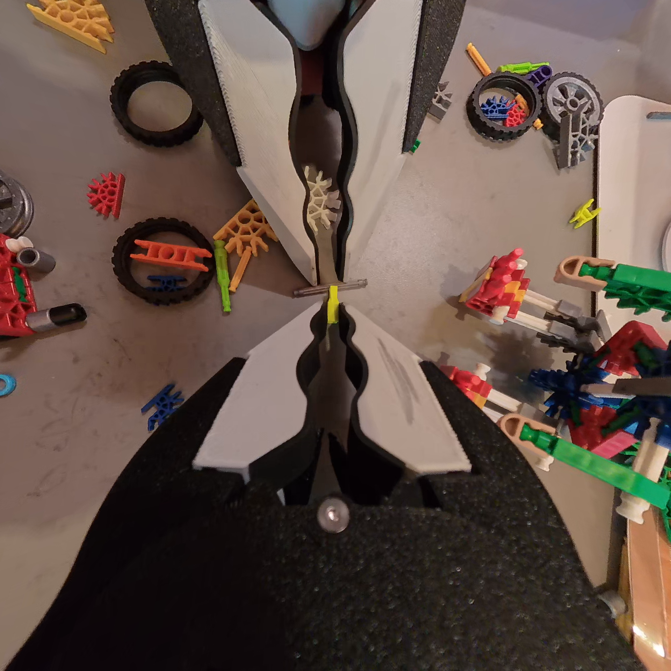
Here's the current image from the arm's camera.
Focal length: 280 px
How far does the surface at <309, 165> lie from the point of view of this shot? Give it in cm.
16.2
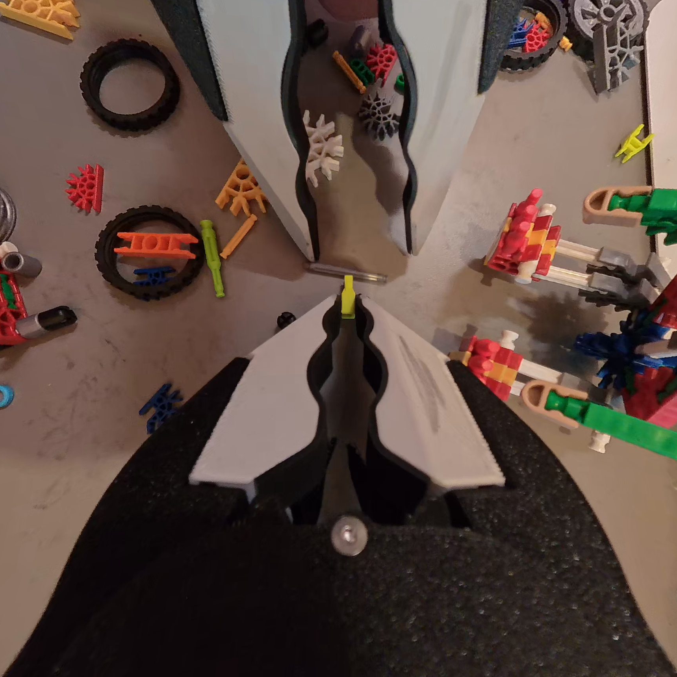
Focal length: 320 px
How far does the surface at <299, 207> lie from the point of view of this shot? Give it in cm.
12.5
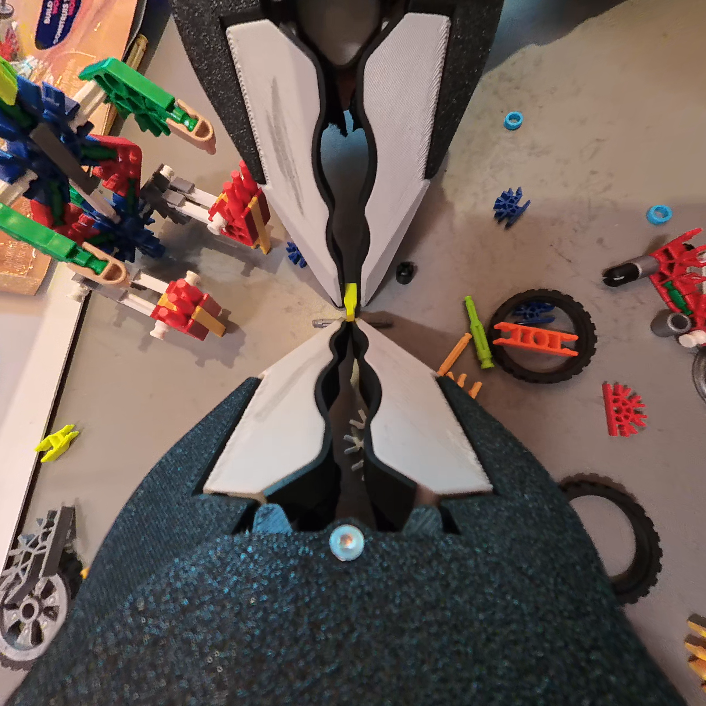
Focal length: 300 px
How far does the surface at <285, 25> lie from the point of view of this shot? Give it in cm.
9.2
